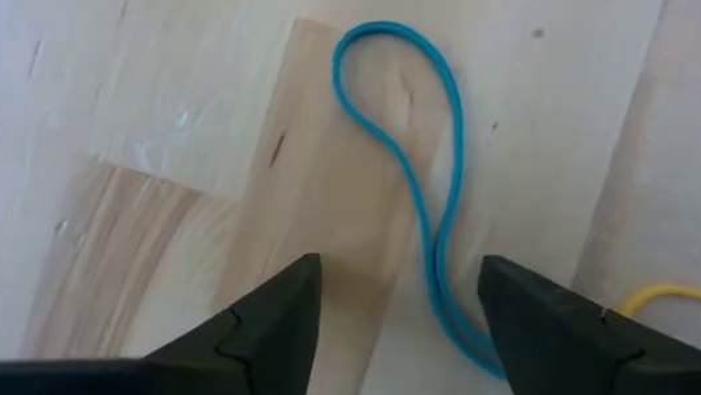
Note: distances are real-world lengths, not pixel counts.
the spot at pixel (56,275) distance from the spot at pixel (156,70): 50 mm
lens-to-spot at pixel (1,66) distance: 90 mm
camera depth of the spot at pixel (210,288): 93 mm
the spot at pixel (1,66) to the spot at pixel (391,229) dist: 88 mm
